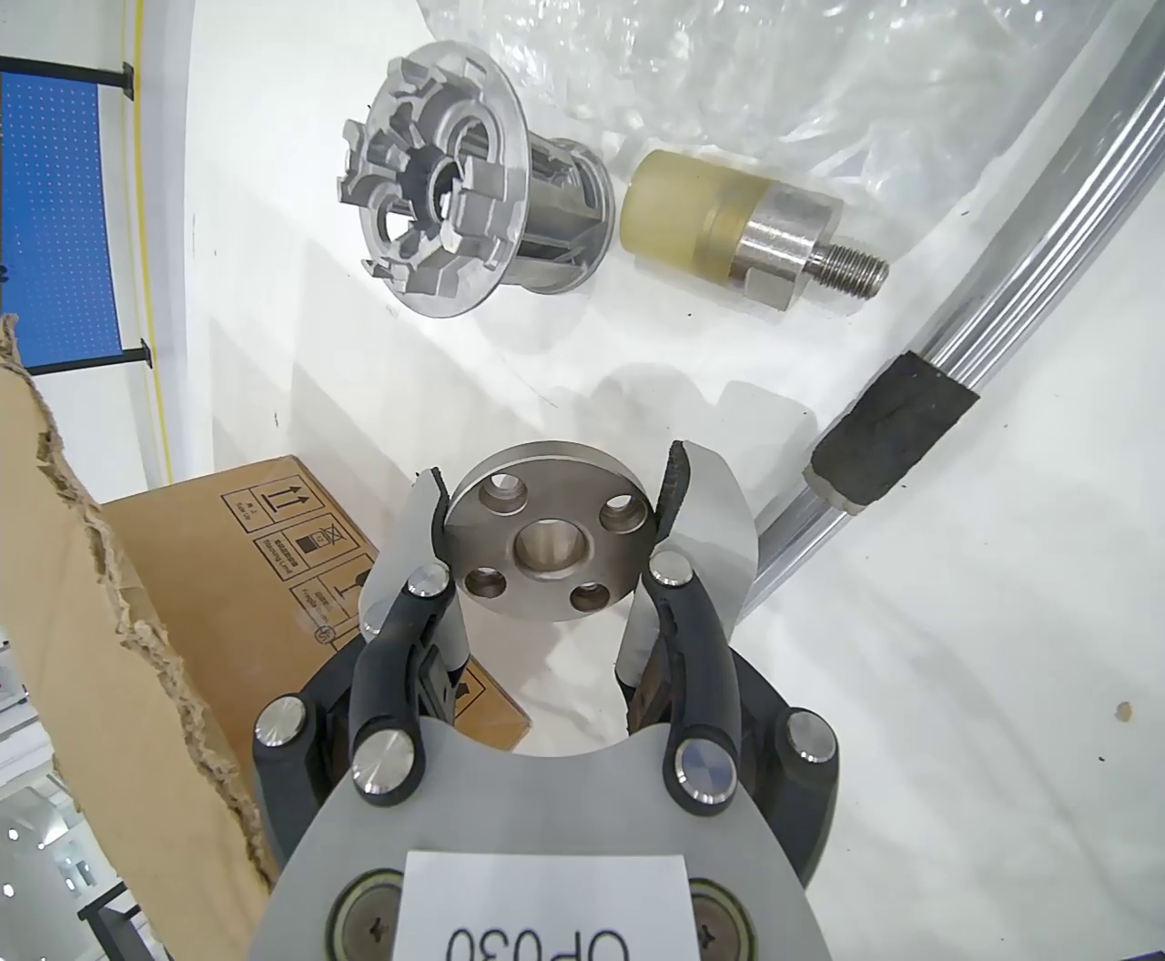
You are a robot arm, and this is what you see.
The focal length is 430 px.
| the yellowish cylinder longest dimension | 61 mm. |
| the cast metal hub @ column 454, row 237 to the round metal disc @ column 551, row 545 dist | 76 mm. |
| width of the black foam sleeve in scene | 19 mm. |
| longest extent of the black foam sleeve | 38 mm. |
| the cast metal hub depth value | 91 mm. |
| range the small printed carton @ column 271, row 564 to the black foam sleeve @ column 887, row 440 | 273 mm. |
